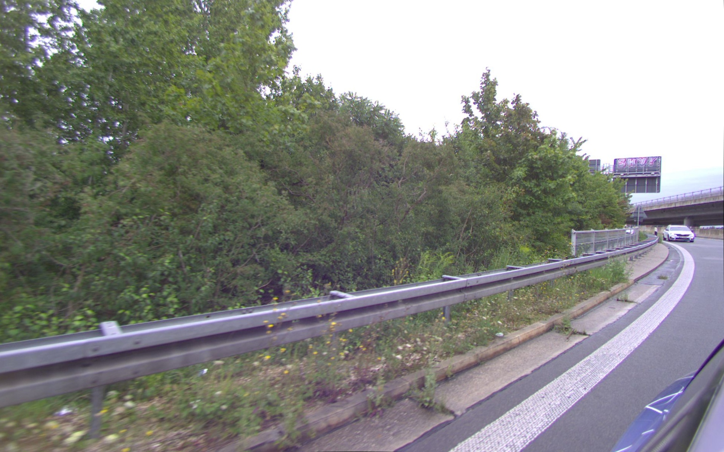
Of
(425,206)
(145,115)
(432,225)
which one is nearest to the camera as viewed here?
(145,115)

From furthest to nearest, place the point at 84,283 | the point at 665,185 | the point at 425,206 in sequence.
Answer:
the point at 665,185 > the point at 425,206 > the point at 84,283

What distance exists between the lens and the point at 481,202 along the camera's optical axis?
940 cm

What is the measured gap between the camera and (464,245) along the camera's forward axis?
31.7ft

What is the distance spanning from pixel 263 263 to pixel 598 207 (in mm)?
29324

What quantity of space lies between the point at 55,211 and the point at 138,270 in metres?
1.09

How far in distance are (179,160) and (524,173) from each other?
14.7 m

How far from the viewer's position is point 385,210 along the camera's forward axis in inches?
344

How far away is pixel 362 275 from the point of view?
8047 millimetres

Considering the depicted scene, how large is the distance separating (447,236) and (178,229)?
6.07 metres

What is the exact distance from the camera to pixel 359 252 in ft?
26.9

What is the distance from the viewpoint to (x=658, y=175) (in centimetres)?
4503

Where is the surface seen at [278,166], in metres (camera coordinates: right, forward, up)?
(-1.74, 8.32, 1.18)

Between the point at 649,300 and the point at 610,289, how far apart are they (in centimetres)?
68

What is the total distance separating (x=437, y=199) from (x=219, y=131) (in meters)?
5.29

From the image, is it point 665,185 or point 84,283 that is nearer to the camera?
point 84,283

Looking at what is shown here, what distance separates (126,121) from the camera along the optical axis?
10.4 meters

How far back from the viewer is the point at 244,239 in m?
6.61

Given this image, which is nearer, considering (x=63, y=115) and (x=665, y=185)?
(x=63, y=115)

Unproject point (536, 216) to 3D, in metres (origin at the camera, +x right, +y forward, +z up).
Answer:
(6.42, 13.42, 0.20)

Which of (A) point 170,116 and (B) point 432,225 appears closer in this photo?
(A) point 170,116

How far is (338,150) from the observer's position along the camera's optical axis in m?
6.64

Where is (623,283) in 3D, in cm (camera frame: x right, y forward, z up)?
(637, 896, -142)
